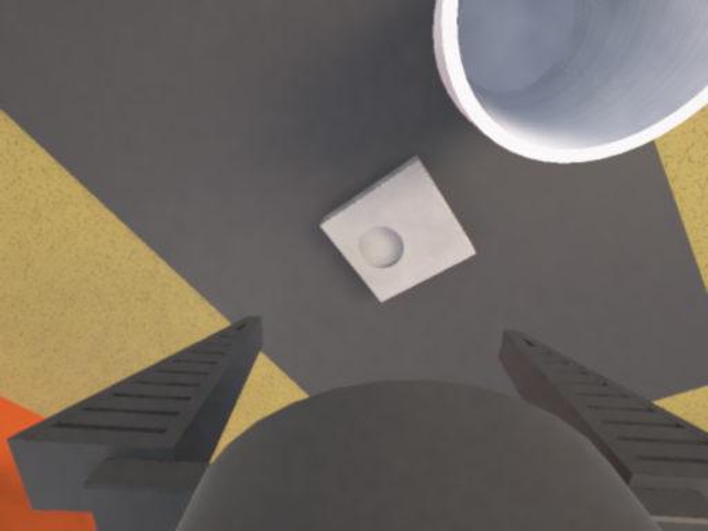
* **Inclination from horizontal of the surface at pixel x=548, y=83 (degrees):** 72°
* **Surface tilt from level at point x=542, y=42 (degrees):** 0°
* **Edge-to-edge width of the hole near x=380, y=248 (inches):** 1.1 inches
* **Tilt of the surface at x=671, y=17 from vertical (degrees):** 4°
